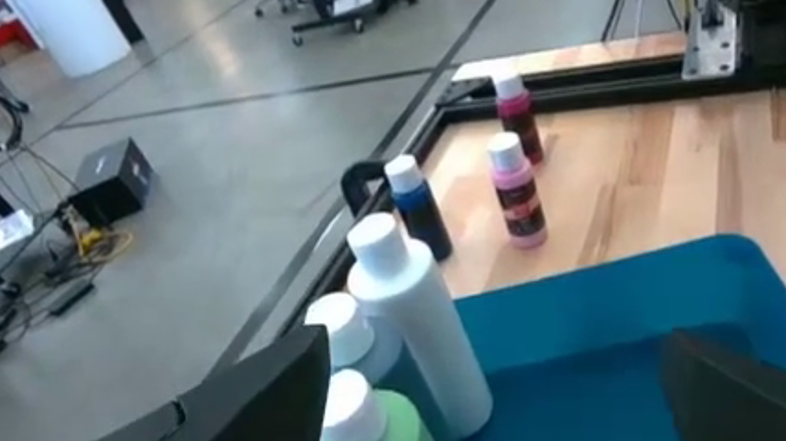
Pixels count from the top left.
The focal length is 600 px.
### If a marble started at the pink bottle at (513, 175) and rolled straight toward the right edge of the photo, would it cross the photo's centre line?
no

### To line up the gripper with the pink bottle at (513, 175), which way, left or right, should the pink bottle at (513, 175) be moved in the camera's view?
left

